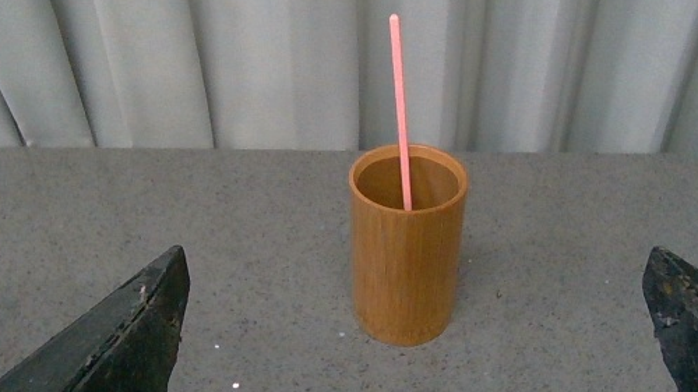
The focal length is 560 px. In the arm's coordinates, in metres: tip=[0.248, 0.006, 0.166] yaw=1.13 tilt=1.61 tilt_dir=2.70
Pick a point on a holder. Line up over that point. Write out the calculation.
Holder: at (404, 257)
Where the gripper would land: below the image
Error right in the image ≈ 0.016 m
Error up in the image ≈ 0.209 m
Image right, in the arm's axes = (cos(yaw), sin(yaw)) = (cos(1.13), sin(1.13)) = (0.427, 0.904)
Image up, in the arm's axes = (-sin(yaw), cos(yaw)) = (-0.904, 0.427)
Move = error right × image right + error up × image up = 0.016 × (0.427, 0.904) + 0.209 × (-0.904, 0.427) = (-0.182, 0.104) m
Target = tip + move = (0.248, 0.006) + (-0.182, 0.104) = (0.066, 0.110) m
Distance to move = √((-0.182)² + 0.104²) = 0.210 m
Lined up before moving (within 0.02 m)? 0.210 ≥ 0.02, so no
